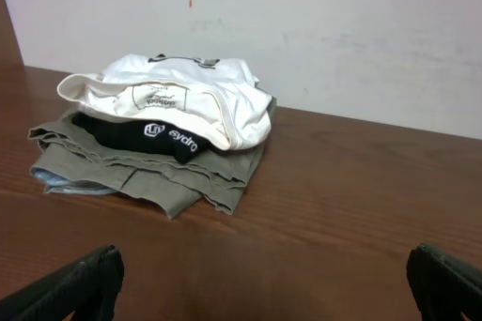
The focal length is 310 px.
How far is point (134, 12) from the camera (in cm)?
55.5
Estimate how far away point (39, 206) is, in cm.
31.0
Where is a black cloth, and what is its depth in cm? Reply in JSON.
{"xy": [153, 137], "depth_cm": 33.1}
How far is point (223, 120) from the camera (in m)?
0.350
